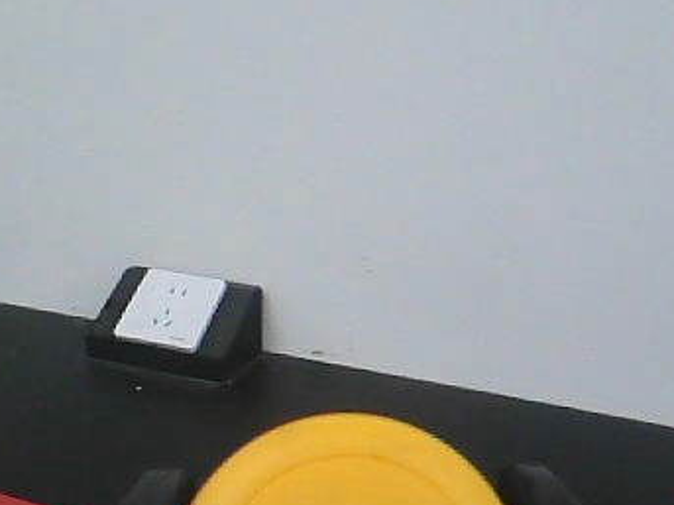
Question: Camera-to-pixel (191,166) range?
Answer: 94.9 cm.

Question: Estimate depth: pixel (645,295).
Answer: 83.6 cm.

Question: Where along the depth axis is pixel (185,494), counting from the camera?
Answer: 11.0 cm.

